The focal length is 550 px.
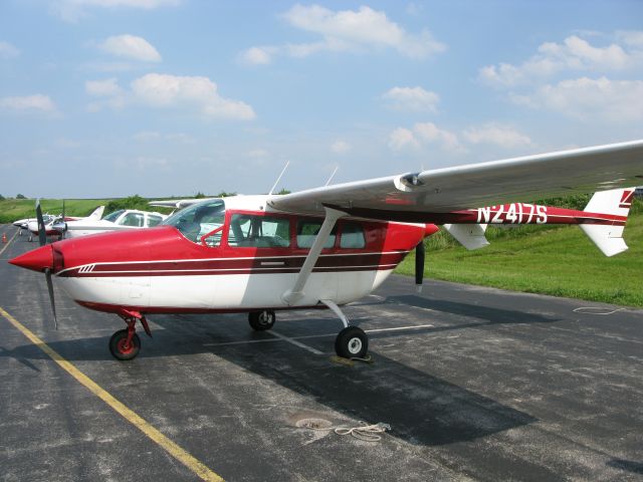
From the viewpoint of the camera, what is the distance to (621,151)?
14.1 feet

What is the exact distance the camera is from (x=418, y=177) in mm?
5645

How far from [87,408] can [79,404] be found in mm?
178

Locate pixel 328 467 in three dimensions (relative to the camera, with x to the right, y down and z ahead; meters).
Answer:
(0.05, 1.82, 4.43)

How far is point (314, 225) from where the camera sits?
864cm

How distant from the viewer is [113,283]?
277 inches

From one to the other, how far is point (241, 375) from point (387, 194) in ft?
9.71

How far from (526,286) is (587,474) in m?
12.5

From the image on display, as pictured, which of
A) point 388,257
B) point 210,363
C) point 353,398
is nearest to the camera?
point 353,398

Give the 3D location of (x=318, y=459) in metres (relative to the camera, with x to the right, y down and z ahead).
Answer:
(-0.02, 1.81, 4.57)

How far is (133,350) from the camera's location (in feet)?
25.2

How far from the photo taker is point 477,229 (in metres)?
10.2

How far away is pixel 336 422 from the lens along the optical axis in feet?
17.9

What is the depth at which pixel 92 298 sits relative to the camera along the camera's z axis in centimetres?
702

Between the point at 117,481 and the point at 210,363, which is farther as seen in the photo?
the point at 210,363

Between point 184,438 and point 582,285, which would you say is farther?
point 582,285

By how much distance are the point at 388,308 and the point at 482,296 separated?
11.3 ft

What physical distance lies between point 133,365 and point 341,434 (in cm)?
360

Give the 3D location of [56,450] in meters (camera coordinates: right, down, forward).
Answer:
(-2.24, 1.77, 4.66)

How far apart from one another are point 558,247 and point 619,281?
8.14 metres

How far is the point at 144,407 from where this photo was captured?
19.0 ft

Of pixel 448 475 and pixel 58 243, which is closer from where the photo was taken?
pixel 448 475

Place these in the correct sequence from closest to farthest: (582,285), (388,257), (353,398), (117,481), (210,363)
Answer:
1. (117,481)
2. (353,398)
3. (210,363)
4. (388,257)
5. (582,285)
